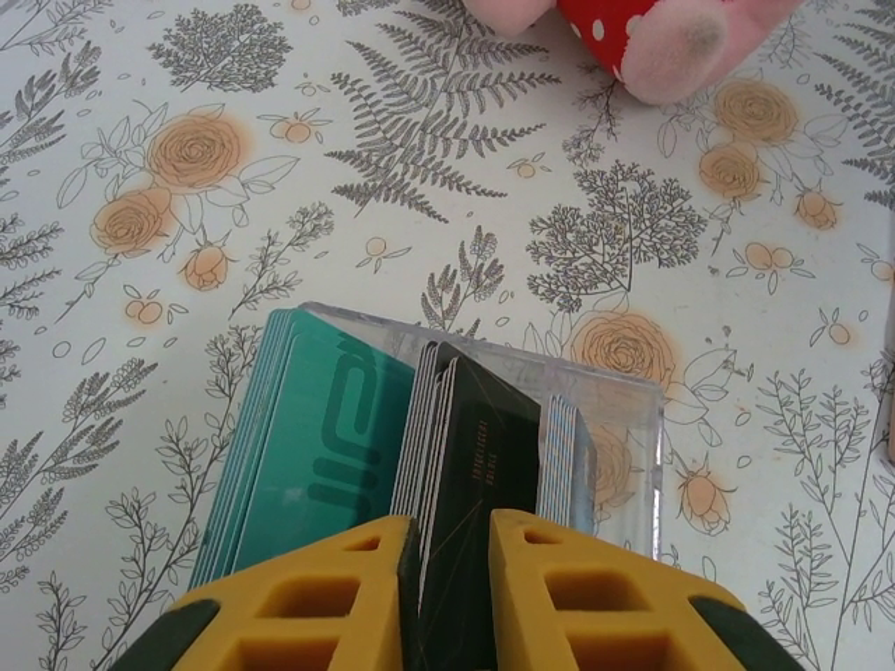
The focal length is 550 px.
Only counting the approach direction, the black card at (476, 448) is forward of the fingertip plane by 0.042 metres.
